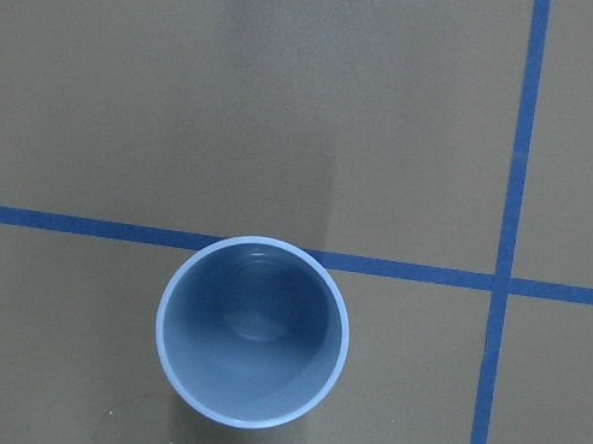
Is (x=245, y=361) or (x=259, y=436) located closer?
(x=245, y=361)

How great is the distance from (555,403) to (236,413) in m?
0.214

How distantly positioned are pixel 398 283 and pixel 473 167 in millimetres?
84

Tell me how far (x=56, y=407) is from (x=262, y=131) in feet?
0.674

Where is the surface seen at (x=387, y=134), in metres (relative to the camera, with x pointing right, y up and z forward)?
(0.055, 0.053, 0.337)

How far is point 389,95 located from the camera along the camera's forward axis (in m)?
0.337

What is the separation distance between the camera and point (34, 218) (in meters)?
0.328

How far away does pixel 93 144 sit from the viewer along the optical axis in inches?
13.00

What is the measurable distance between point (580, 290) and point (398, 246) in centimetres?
11.6

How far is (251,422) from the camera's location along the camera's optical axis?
0.227 meters

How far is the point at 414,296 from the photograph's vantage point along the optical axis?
1.105 feet

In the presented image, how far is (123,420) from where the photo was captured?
12.97 inches

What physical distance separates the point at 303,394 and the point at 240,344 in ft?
0.290

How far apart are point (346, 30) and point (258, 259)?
0.483 feet

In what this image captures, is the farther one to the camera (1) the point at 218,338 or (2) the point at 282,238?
(2) the point at 282,238

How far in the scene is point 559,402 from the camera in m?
0.339

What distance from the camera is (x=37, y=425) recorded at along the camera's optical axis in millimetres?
327

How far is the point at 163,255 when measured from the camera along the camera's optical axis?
331mm

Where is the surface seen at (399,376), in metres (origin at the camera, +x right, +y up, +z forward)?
(0.063, -0.094, 0.336)

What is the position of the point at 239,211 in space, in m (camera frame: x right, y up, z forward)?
(-0.034, 0.006, 0.333)

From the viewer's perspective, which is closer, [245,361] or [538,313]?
[245,361]
